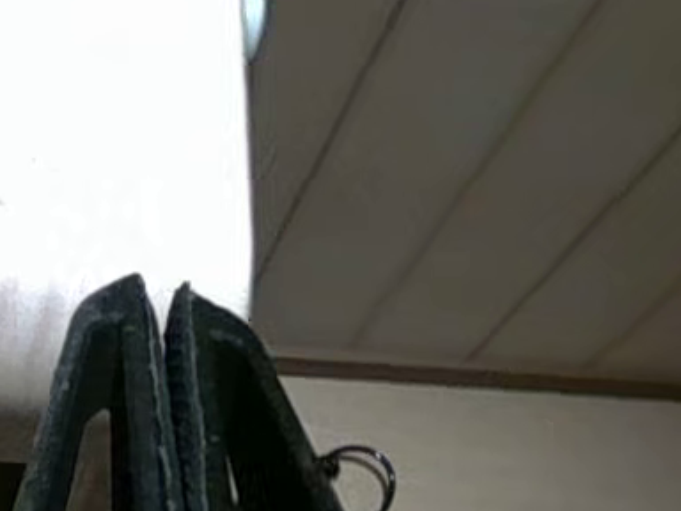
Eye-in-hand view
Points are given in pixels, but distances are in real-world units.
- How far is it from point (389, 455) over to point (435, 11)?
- roughly 602 millimetres
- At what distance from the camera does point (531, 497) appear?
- roughly 1264 millimetres
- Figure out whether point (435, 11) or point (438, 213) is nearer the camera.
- point (435, 11)
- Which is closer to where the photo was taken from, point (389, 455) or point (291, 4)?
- point (291, 4)
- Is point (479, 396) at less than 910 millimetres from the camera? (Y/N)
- N
